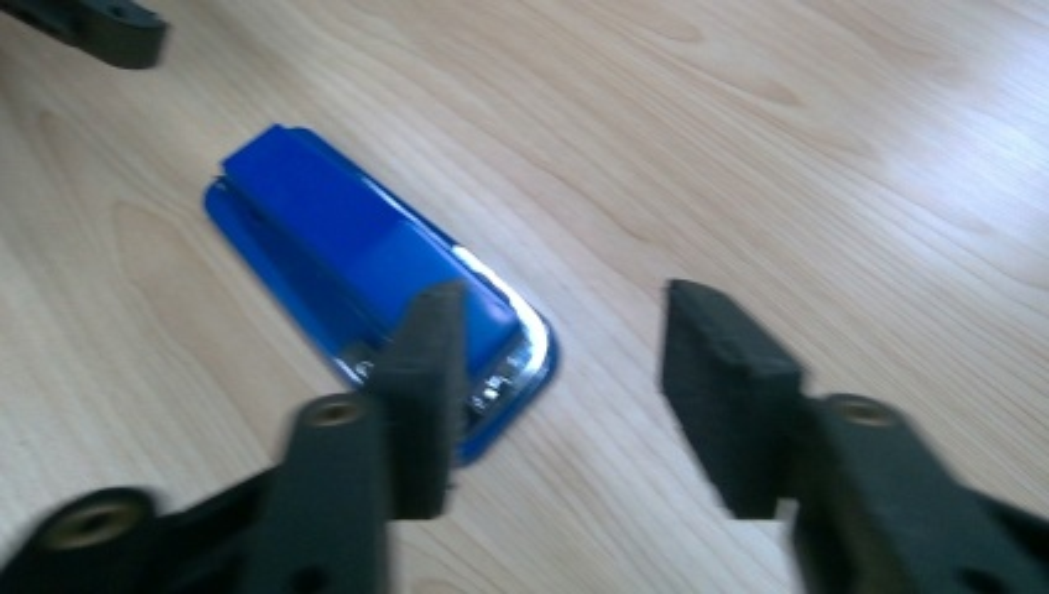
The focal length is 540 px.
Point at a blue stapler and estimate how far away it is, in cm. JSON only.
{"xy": [345, 253], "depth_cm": 17.0}
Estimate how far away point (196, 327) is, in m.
0.180
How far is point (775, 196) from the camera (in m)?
0.201
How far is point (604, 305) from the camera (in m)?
0.184
